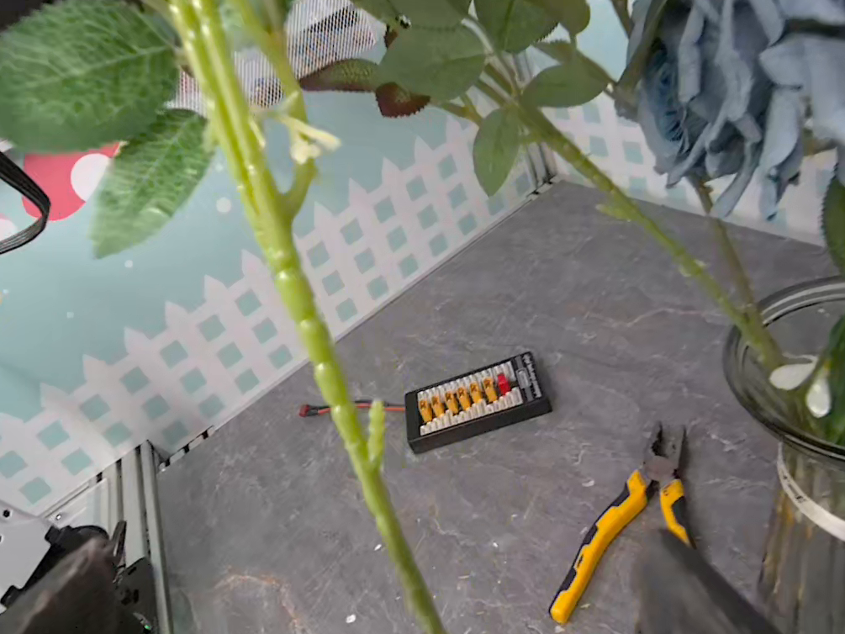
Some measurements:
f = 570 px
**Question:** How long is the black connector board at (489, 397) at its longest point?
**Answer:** 143 mm.

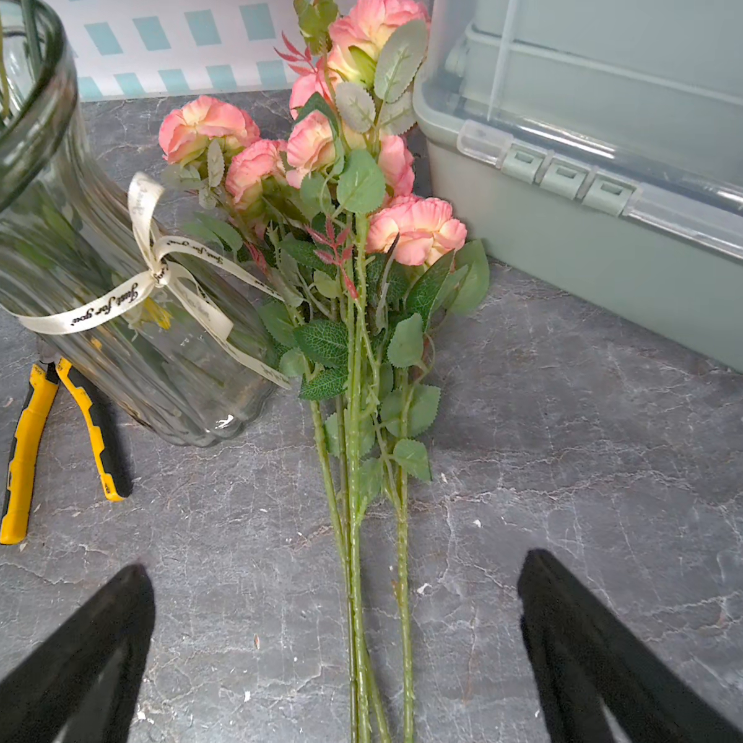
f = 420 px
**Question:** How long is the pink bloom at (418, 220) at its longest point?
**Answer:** 64 mm.

